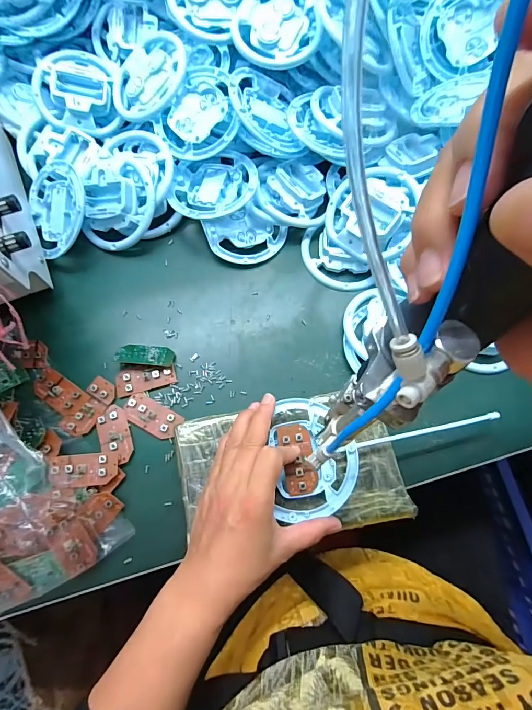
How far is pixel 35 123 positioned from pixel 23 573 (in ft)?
1.60

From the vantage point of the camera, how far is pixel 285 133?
436mm

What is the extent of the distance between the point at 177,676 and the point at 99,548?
135 mm

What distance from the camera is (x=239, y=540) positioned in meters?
0.28

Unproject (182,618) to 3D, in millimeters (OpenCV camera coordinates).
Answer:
(-59, 186, 263)

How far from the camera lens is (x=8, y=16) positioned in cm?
44.1

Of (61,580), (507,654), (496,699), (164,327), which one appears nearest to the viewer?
(496,699)

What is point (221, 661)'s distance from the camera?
374mm

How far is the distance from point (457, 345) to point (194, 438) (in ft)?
0.92

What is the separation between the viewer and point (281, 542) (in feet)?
0.97

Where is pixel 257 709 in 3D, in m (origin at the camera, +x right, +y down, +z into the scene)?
(-0.004, 0.192, 0.202)

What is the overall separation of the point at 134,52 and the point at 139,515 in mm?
527

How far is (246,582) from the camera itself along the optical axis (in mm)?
272

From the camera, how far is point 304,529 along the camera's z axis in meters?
0.31

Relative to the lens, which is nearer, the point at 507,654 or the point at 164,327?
the point at 507,654

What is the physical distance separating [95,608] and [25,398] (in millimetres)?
403

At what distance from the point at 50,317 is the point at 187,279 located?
156mm

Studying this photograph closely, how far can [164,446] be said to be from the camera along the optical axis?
37.2 centimetres

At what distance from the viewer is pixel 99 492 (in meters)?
0.35

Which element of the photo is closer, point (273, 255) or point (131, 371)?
point (131, 371)

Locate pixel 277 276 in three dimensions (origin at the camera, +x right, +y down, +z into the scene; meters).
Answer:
(0.014, -0.092, 0.436)

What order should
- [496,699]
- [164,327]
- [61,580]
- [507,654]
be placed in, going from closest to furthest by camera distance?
[496,699] < [507,654] < [61,580] < [164,327]

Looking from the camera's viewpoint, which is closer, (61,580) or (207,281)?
(61,580)
